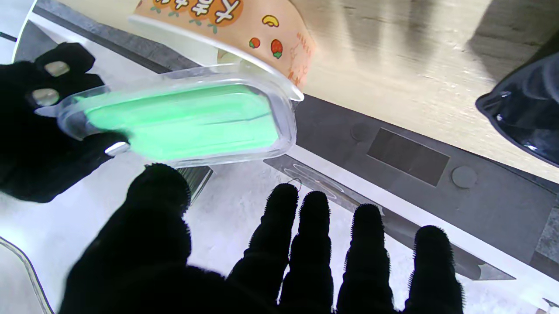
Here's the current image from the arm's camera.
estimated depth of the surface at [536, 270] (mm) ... 347
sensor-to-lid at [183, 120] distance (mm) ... 177
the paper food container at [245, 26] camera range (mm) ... 162
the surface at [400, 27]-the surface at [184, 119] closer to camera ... surface at [400, 27]
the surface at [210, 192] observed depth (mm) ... 525
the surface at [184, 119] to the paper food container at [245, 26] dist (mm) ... 79
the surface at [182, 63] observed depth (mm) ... 578
